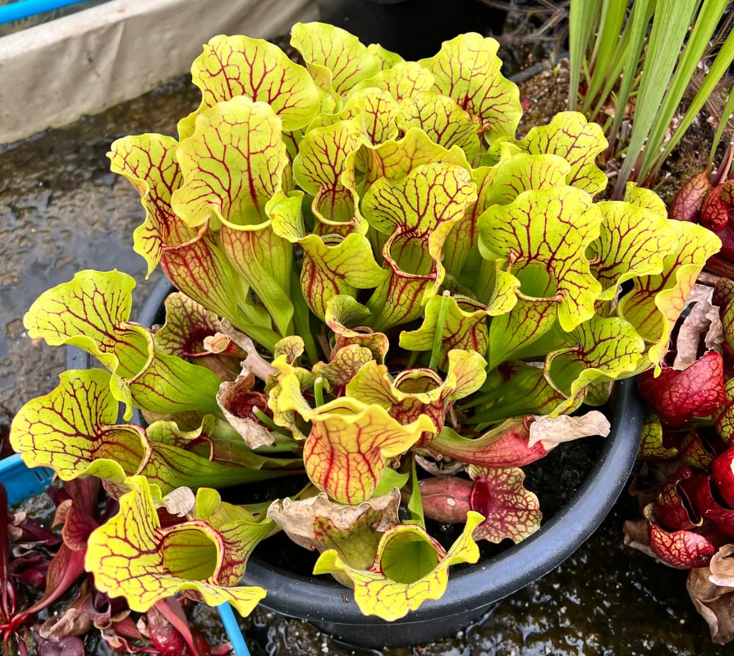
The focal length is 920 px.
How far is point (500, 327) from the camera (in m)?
0.453
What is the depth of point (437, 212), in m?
0.420
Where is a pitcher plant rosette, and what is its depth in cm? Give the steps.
Pixel: (350, 321)
Edge pixels: (67, 480), (602, 151)
Apparent size = √((602 - 67)² + (480 - 151)²) = 628 px
Real size ≈ 30.1 cm
Distance from the camera = focal length · real size / apparent size = 920 · 30.1 / 628 = 44.1 cm
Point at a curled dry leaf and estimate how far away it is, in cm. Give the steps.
Pixel: (334, 520)
Edge pixels: (270, 519), (396, 517)
Apparent size = √((396 - 270)² + (519 - 517)²) = 126 px
Real size ≈ 5.8 cm
Distance from the camera = focal length · real size / apparent size = 920 · 5.8 / 126 = 42.3 cm
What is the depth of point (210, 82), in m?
0.438
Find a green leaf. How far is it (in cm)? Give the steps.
Pixel: (240, 193)
Edge pixels: (218, 105), (282, 334)
Apparent size = √((282 - 218)² + (334 - 105)²) = 238 px
Real size ≈ 11.0 cm
Distance from the camera = focal length · real size / apparent size = 920 · 11.0 / 238 = 42.5 cm
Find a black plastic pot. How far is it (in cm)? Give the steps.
Pixel: (462, 582)
Edge pixels: (251, 560), (594, 529)
Apparent size = √((594 - 251)² + (560 - 529)²) = 344 px
Real size ≈ 17.3 cm
Distance from the camera = focal length · real size / apparent size = 920 · 17.3 / 344 = 46.3 cm
